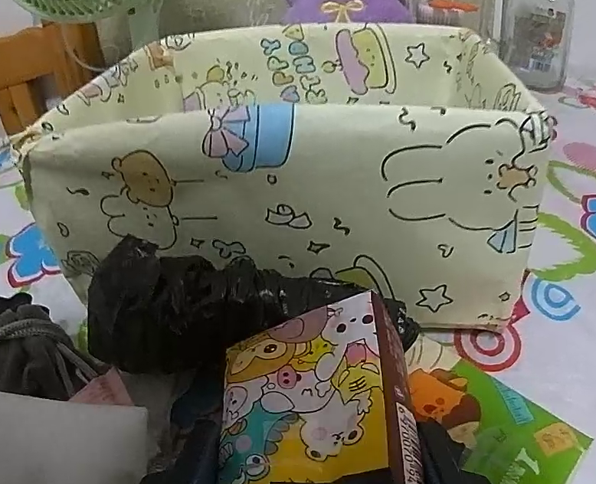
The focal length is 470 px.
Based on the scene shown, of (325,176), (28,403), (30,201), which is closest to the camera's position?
(28,403)

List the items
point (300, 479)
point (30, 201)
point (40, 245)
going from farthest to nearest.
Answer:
1. point (40, 245)
2. point (30, 201)
3. point (300, 479)

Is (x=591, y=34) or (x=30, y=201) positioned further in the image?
(x=591, y=34)

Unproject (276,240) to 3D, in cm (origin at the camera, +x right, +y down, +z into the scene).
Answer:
(-0.8, -0.1, 16.8)

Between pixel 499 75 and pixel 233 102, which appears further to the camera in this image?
pixel 233 102

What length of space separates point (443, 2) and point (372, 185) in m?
0.421

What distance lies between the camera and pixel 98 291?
149 mm

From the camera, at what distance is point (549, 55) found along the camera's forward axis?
1.354 feet

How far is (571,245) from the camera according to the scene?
232mm

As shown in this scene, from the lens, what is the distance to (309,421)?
0.102 meters

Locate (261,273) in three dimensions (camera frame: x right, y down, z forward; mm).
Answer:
(-12, 11, 157)

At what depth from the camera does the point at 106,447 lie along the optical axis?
107 millimetres

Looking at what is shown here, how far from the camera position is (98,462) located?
0.343 ft

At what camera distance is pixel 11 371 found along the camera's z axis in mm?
153

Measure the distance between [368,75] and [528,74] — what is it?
27.5 cm

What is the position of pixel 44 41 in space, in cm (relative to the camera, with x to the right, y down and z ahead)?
(-38.5, -32.1, 60.3)

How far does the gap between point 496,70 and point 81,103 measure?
185 mm

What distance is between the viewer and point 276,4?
0.581 m

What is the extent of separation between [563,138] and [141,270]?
1.155ft

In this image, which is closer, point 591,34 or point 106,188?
point 106,188

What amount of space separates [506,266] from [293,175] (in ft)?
0.274

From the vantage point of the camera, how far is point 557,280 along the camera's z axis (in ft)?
0.691
